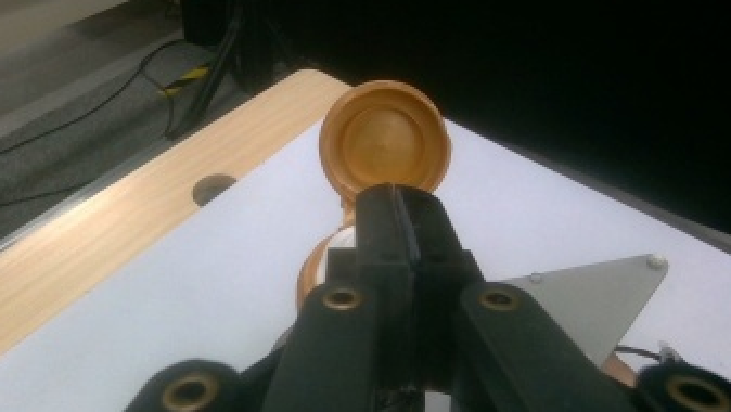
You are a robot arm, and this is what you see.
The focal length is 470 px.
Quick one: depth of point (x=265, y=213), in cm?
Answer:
43.9 centimeters.
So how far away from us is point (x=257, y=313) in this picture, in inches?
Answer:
14.6 inches.
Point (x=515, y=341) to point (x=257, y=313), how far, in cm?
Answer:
33.1 centimeters.
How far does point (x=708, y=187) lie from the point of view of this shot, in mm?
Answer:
851 millimeters.
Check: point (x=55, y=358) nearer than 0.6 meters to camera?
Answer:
Yes.
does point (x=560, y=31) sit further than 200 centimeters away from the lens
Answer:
No.
